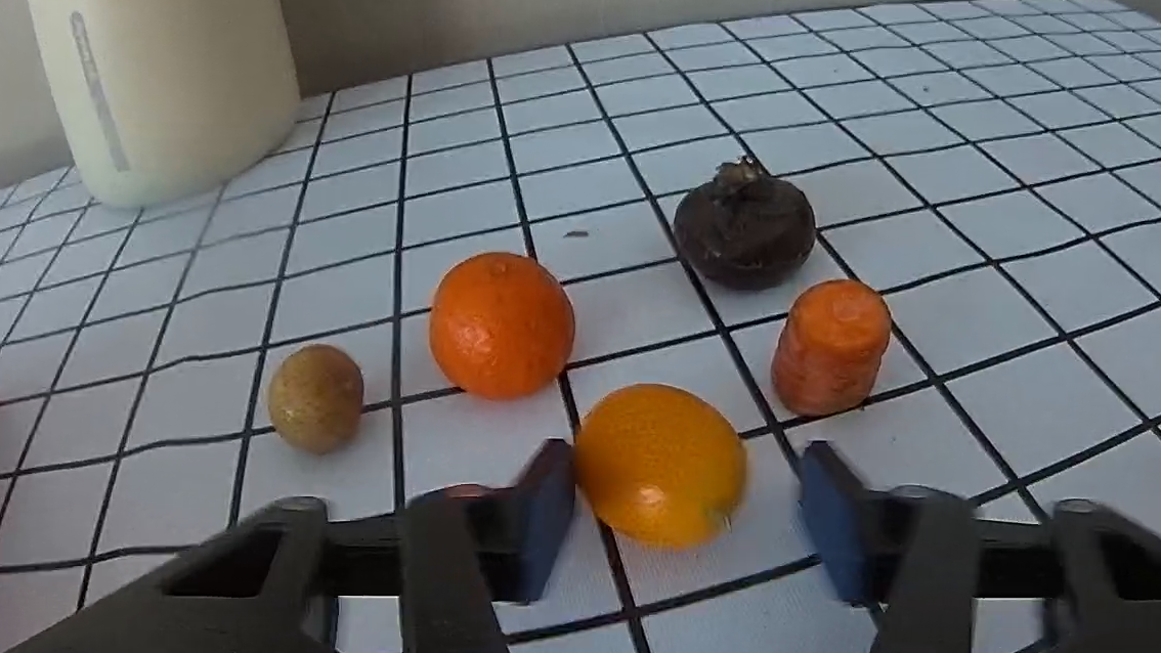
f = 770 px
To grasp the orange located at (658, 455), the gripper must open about 1.4 in.
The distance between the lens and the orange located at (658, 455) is 5.6 in.
